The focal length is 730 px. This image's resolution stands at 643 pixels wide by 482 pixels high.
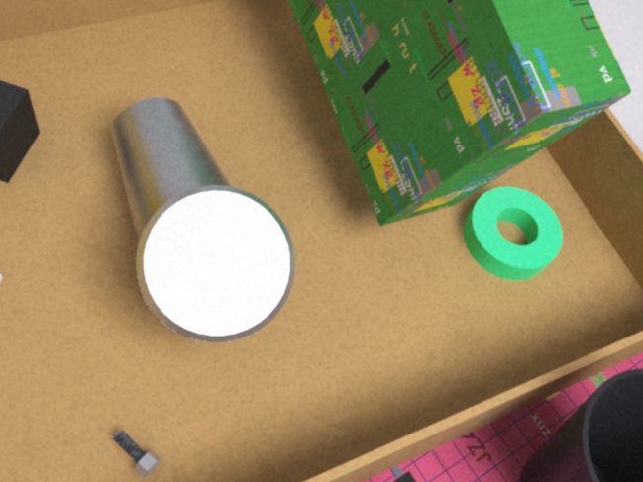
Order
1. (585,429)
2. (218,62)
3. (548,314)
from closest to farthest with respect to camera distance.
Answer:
(585,429) → (548,314) → (218,62)

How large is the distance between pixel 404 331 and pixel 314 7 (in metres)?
0.221

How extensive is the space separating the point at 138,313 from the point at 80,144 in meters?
0.137

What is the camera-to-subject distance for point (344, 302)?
49.0 centimetres

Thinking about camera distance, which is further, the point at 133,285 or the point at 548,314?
the point at 548,314

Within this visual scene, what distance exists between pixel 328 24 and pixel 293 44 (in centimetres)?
13.6

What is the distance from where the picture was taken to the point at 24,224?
18.89 inches

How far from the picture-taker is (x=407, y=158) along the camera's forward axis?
1.408ft

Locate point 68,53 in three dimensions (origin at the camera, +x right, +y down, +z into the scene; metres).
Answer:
(-0.190, -0.141, 0.554)

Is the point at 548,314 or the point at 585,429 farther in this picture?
the point at 548,314

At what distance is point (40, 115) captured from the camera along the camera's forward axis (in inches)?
20.60

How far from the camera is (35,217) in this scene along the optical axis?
48.4cm

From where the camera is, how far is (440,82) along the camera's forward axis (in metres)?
0.388

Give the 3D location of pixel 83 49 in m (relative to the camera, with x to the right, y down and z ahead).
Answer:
(-0.181, -0.145, 0.558)

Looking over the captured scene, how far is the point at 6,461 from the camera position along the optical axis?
0.408 meters

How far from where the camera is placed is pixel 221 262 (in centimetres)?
38.9

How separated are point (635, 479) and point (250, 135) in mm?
347

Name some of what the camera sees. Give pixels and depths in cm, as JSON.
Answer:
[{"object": "can", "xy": [215, 263], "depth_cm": 38.8}, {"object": "bolt", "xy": [138, 454], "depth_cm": 41.2}]
